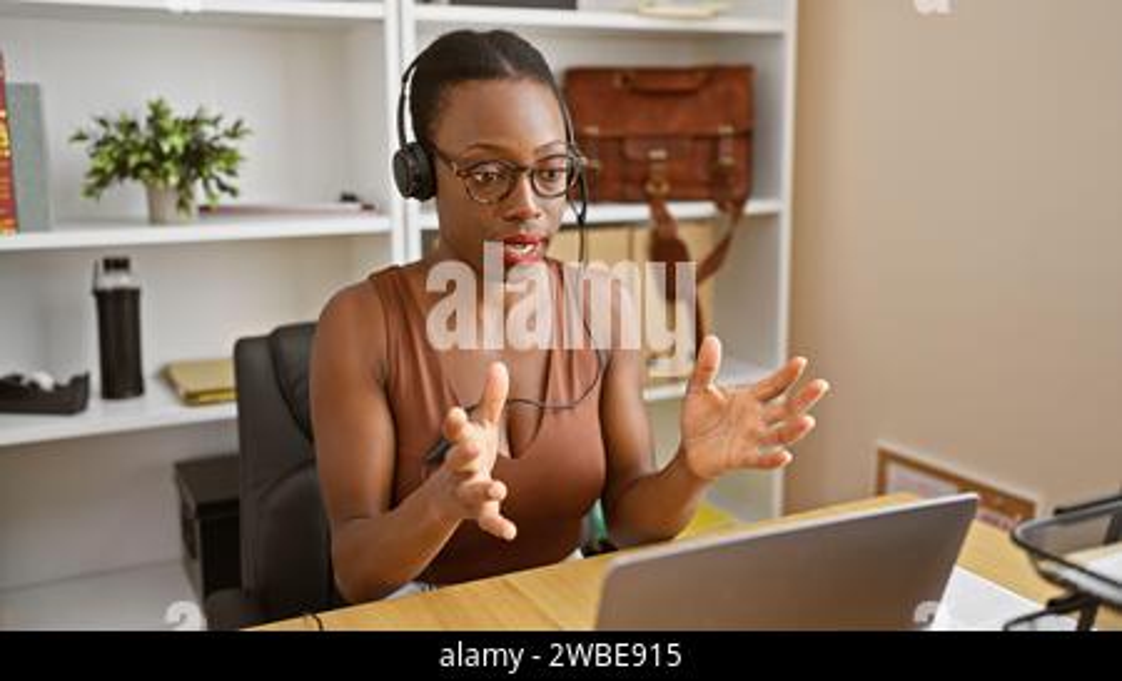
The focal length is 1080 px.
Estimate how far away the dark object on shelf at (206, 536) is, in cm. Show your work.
Endpoints: (205, 455), (220, 590)
Real size ≈ 23.1 cm
Size in the image = √((220 - 205)² + (590 - 455)²) = 136 px
Distance = focal length · real size / size in the image = 1080 · 23.1 / 136 = 183.4 cm
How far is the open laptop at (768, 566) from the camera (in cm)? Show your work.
Endpoints: (595, 616), (957, 558)
Real size ≈ 22.9 cm
Size in the image = √((957 - 595)² + (616 - 558)²) = 367 px
Distance = focal length · real size / size in the image = 1080 · 22.9 / 367 = 67.4 cm
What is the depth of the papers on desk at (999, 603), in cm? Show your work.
Endpoints: (950, 576), (1074, 629)
Real size ≈ 12.2 cm
Size in the image = √((1074 - 950)² + (629 - 576)²) = 135 px
Distance = focal length · real size / size in the image = 1080 · 12.2 / 135 = 97.6 cm
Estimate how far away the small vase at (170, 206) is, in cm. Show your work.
Endpoints: (146, 205), (194, 205)
Real size ≈ 8.2 cm
Size in the image = 194 - 146 = 48 px
Distance = focal length · real size / size in the image = 1080 · 8.2 / 48 = 184.5 cm
